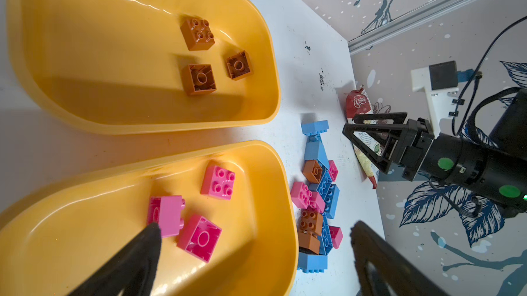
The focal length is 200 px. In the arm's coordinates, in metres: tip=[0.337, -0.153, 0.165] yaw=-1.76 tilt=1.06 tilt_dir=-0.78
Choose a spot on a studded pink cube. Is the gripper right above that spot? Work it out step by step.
Studded pink cube: at (218, 177)
Spot straight below the gripper: (162, 214)
Gap right in the image ≈ 0.061 m
Gap up in the image ≈ 0.033 m
Image right, in the arm's axes = (cos(yaw), sin(yaw)) = (cos(-1.76), sin(-1.76)) = (-0.188, -0.982)
Image up, in the arm's axes = (-sin(yaw), cos(yaw)) = (0.982, -0.188)
Move = gap right × image right + gap up × image up = 0.061 × (-0.188, -0.982) + 0.033 × (0.982, -0.188) = (0.021, -0.066) m
New position = tip + move = (0.337, -0.153) + (0.021, -0.066) = (0.358, -0.219) m
Length of the move = √(0.021² + (-0.066)²) = 0.069 m
Lined up (within 0.02 m)? 0.069 ≥ 0.02, so no
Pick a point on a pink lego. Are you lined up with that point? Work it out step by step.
Pink lego: at (199, 236)
Spot straight below the gripper: (162, 214)
Gap right in the image ≈ 0.043 m
Gap up in the image ≈ -0.022 m
Image right, in the arm's axes = (cos(yaw), sin(yaw)) = (cos(-1.76), sin(-1.76)) = (-0.188, -0.982)
Image up, in the arm's axes = (-sin(yaw), cos(yaw)) = (0.982, -0.188)
Move = gap right × image right + gap up × image up = 0.043 × (-0.188, -0.982) + (-0.022) × (0.982, -0.188) = (-0.030, -0.038) m
New position = tip + move = (0.337, -0.153) + (-0.030, -0.038) = (0.307, -0.191) m
Length of the move = √((-0.030)² + (-0.038)²) = 0.048 m
Lined up (within 0.02 m)? 0.048 ≥ 0.02, so no
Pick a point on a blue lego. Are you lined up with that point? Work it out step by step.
Blue lego: at (311, 264)
Spot straight below the gripper: (162, 214)
Gap right in the image ≈ 0.241 m
Gap up in the image ≈ -0.083 m
Image right, in the arm's axes = (cos(yaw), sin(yaw)) = (cos(-1.76), sin(-1.76)) = (-0.188, -0.982)
Image up, in the arm's axes = (-sin(yaw), cos(yaw)) = (0.982, -0.188)
Move = gap right × image right + gap up × image up = 0.241 × (-0.188, -0.982) + (-0.083) × (0.982, -0.188) = (-0.127, -0.221) m
New position = tip + move = (0.337, -0.153) + (-0.127, -0.221) = (0.210, -0.374) m
Length of the move = √((-0.127)² + (-0.221)²) = 0.255 m
Lined up (within 0.02 m)? 0.255 ≥ 0.02, so no
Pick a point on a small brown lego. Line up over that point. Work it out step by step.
Small brown lego: at (197, 34)
Spot straight below the gripper: (162, 214)
Gap right in the image ≈ 0.014 m
Gap up in the image ≈ 0.193 m
Image right, in the arm's axes = (cos(yaw), sin(yaw)) = (cos(-1.76), sin(-1.76)) = (-0.188, -0.982)
Image up, in the arm's axes = (-sin(yaw), cos(yaw)) = (0.982, -0.188)
Move = gap right × image right + gap up × image up = 0.014 × (-0.188, -0.982) + 0.193 × (0.982, -0.188) = (0.187, -0.050) m
New position = tip + move = (0.337, -0.153) + (0.187, -0.050) = (0.524, -0.203) m
Length of the move = √(0.187² + (-0.050)²) = 0.194 m
Lined up to begin with (within 0.02 m)? 0.194 ≥ 0.02, so no
